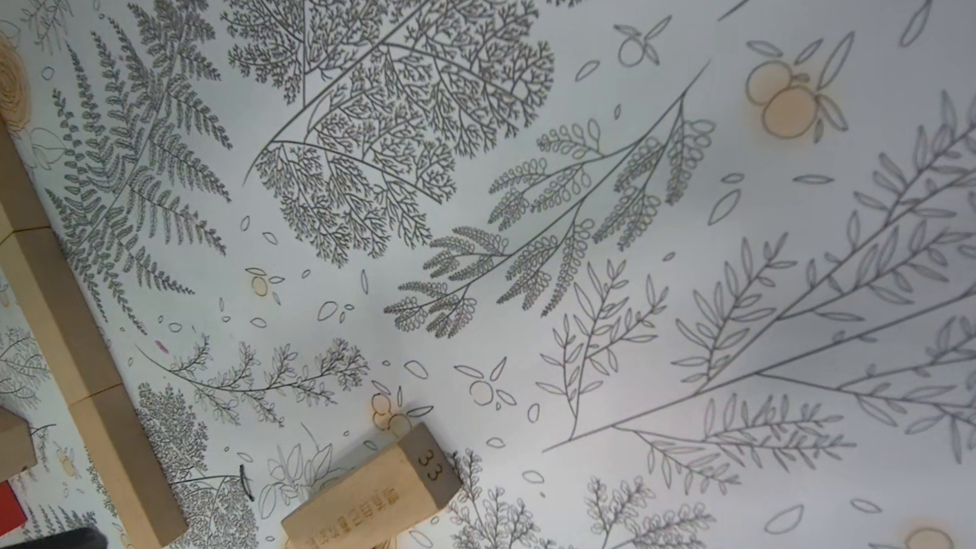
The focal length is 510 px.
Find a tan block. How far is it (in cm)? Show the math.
Location: (103, 417)
Endpoints: (95, 395), (163, 546)
Apparent span = √((163 − 95)² + (546 − 395)²) = 166 px
True span ≈ 7.4 cm
Distance = focal length × true span / apparent span = 510 × 7.4 / 166 = 22.7 cm
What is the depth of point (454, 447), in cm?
17.0
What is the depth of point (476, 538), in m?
0.18
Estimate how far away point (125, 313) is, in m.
0.23
